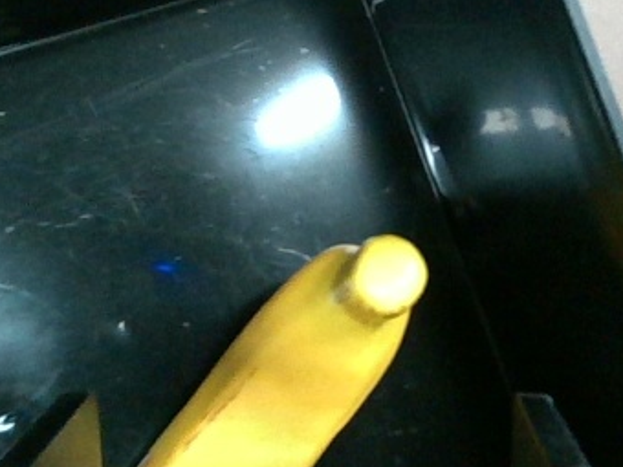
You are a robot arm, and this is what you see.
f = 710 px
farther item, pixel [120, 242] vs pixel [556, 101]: Pixel [120, 242].
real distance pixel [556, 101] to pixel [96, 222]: 140 mm.
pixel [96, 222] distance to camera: 223 mm.
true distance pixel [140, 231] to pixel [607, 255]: 137 mm.
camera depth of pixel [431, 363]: 240 mm.
